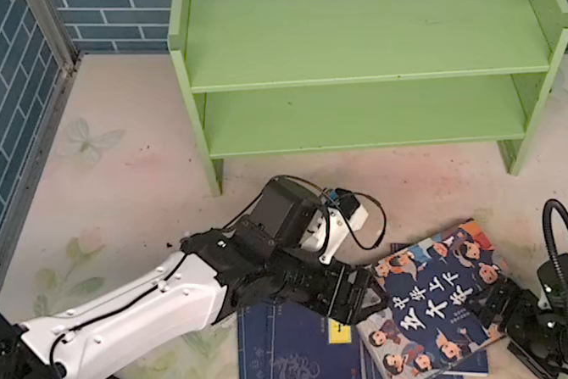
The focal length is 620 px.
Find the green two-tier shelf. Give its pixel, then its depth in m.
(281, 70), 0.829 m
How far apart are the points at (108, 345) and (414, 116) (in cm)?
60.1
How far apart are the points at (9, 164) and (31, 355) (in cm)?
72.8
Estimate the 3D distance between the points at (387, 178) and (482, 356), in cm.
32.3
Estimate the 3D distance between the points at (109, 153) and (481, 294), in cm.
67.3
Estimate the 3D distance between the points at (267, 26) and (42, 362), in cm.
55.7
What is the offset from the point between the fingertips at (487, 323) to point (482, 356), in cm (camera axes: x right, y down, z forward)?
-1.1, 3.9, -1.8
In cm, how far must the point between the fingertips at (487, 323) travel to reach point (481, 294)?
6.5
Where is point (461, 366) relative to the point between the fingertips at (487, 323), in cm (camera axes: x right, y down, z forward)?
-4.3, 4.5, -3.6
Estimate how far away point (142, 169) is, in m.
1.080
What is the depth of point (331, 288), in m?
0.726
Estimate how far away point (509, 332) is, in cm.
75.7
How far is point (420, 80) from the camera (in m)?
0.834
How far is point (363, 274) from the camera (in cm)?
73.5
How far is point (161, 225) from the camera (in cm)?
100.6
